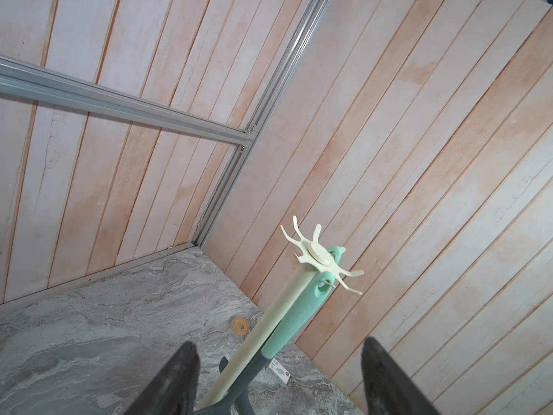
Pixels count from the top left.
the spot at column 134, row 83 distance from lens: 42.7 cm
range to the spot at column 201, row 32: 47.1 cm
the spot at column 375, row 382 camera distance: 8.1 cm
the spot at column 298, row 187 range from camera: 74.4 cm
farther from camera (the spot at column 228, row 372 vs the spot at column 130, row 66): the spot at column 130, row 66
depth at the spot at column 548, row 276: 54.4 cm
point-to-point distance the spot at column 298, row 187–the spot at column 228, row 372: 52.0 cm
